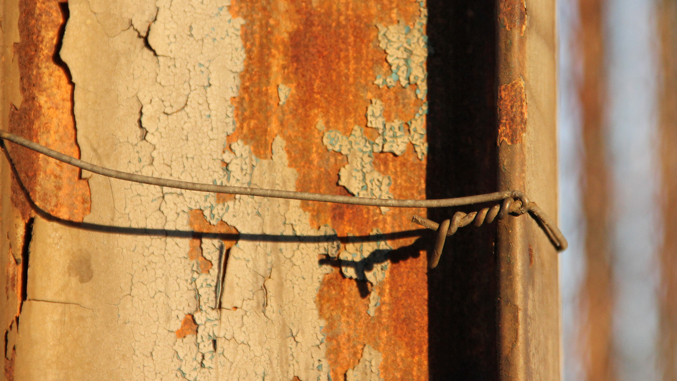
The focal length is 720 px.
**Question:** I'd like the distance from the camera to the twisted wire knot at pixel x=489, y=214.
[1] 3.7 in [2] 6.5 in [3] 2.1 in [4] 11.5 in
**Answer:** [1]

